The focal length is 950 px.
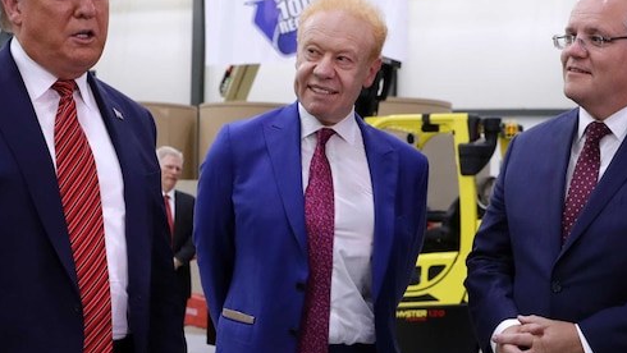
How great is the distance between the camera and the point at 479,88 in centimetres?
1465

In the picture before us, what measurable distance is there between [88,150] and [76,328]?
1.13ft

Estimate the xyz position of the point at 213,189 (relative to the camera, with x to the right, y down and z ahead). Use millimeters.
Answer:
(-259, 35, 2441)

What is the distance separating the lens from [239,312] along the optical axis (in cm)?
231

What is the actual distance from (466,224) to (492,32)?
321 inches

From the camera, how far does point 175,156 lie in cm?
669

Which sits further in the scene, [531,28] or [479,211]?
[531,28]

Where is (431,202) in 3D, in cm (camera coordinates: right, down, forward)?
(113, 25, 916)

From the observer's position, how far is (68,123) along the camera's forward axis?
179cm

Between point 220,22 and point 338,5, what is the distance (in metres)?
8.37

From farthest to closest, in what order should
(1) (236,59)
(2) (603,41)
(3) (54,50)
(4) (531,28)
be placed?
1. (4) (531,28)
2. (1) (236,59)
3. (2) (603,41)
4. (3) (54,50)

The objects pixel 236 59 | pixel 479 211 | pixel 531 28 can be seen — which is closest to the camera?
pixel 479 211

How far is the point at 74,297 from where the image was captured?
168 centimetres

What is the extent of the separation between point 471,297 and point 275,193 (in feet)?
1.79

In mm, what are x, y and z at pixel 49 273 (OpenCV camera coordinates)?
(-470, 172, 1666)

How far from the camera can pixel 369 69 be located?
2426 mm

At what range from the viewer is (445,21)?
14874mm

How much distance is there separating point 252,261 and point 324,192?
0.24 meters

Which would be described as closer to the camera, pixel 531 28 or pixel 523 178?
pixel 523 178

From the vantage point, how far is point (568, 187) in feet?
7.38

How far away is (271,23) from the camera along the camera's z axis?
1050 centimetres

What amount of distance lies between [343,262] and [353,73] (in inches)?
18.3
